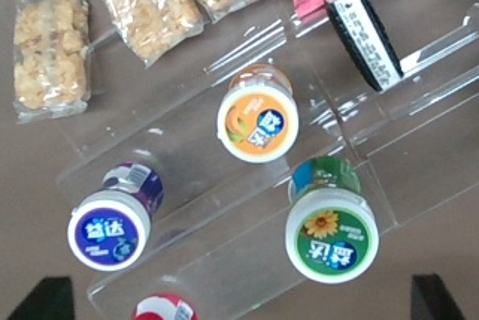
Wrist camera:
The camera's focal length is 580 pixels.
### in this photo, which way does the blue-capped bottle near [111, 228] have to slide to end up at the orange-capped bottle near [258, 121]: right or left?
right

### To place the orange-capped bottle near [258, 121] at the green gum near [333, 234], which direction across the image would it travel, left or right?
right

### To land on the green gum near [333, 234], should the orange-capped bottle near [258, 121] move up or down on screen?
down

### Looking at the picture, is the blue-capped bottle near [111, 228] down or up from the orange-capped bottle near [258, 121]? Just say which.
down

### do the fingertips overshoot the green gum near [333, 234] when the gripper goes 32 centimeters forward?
yep

